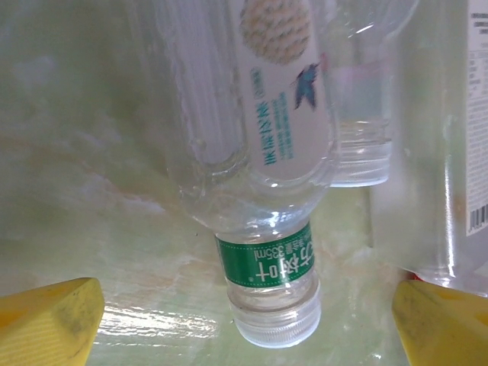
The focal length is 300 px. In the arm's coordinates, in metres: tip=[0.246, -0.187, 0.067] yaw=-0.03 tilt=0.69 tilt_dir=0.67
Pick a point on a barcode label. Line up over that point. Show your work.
Barcode label: at (478, 217)
Where the gripper would land: (214, 255)
Offset right in the image ~ 0.144 m
Offset up in the image ~ 0.006 m
Image right, in the arm's axes = (cos(yaw), sin(yaw)) = (cos(-0.03), sin(-0.03)) = (1.000, -0.030)
Image up, in the arm's axes = (-sin(yaw), cos(yaw)) = (0.030, 1.000)
Move = offset right * image right + offset up * image up = 0.144 * (1.000, -0.030) + 0.006 * (0.030, 1.000) = (0.144, 0.002) m
New position = tip + move = (0.246, -0.187) + (0.144, 0.002) = (0.390, -0.185) m
Distance to move = sqrt(0.144**2 + 0.002**2) = 0.144 m
Lined up already (within 0.02 m)? 0.144 >= 0.02, so no
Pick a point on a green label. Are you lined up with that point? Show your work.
Green label: at (273, 263)
Where the gripper would land: (214, 255)
Offset right in the image ~ 0.015 m
Offset up in the image ~ -0.001 m
Image right, in the arm's axes = (cos(yaw), sin(yaw)) = (cos(-0.03), sin(-0.03)) = (1.000, -0.030)
Image up, in the arm's axes = (-sin(yaw), cos(yaw)) = (0.030, 1.000)
Move = offset right * image right + offset up * image up = 0.015 * (1.000, -0.030) + (-0.001) * (0.030, 1.000) = (0.015, -0.001) m
New position = tip + move = (0.246, -0.187) + (0.015, -0.001) = (0.261, -0.188) m
Distance to move = sqrt(0.015**2 + (-0.001)**2) = 0.015 m
Lined up (within 0.02 m)? 0.015 < 0.02, so yes
